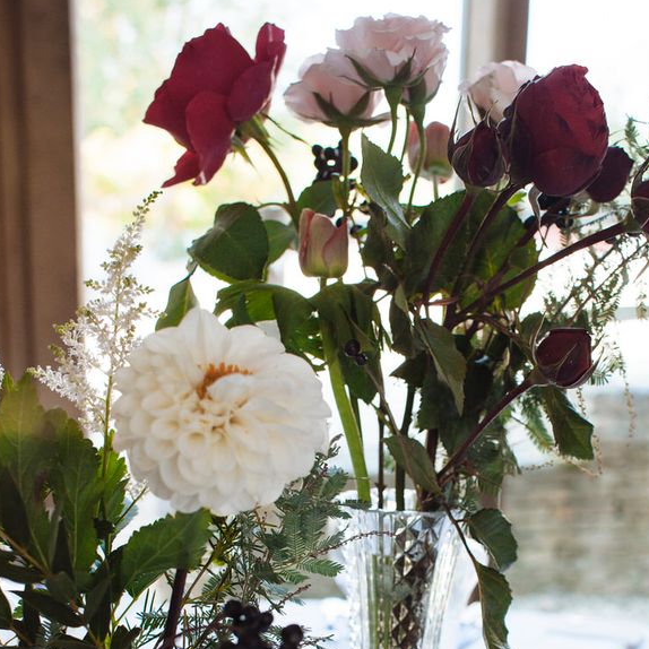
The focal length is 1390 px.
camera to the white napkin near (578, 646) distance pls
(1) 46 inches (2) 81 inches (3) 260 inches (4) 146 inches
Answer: (1)
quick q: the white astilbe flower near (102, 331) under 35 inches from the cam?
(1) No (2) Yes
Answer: (2)
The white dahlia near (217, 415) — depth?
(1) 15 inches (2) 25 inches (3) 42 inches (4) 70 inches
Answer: (2)
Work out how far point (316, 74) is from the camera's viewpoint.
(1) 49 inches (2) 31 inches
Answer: (2)
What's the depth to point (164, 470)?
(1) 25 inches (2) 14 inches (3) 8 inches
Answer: (1)
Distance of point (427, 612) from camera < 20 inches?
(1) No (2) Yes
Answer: (1)
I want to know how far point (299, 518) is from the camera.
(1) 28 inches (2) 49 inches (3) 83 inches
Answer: (1)
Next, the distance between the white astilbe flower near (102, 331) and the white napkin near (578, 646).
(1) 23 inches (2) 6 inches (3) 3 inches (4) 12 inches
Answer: (1)
